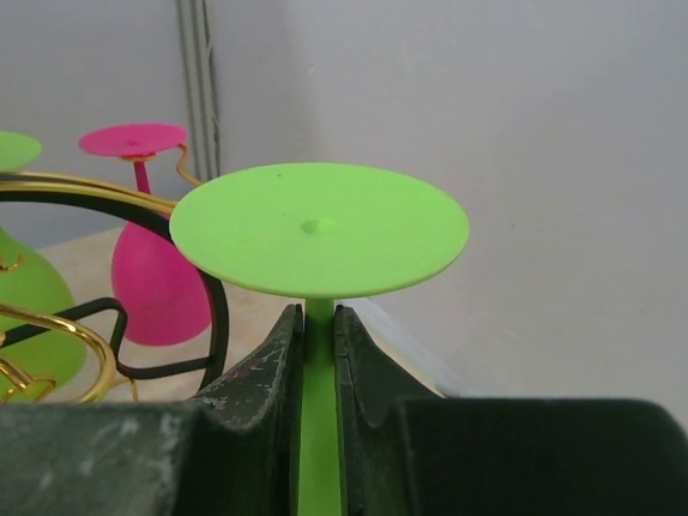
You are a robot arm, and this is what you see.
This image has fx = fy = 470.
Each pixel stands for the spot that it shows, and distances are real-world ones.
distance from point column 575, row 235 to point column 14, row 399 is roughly 40 centimeters
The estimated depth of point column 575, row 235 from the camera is 36 centimeters.
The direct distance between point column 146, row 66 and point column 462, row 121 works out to 51 centimeters.
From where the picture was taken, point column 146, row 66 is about 68 centimeters away.
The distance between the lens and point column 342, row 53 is 49 centimeters.
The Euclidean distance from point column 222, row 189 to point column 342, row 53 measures 42 centimeters.
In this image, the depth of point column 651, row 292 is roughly 33 centimeters.
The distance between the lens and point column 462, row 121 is 41 centimeters.
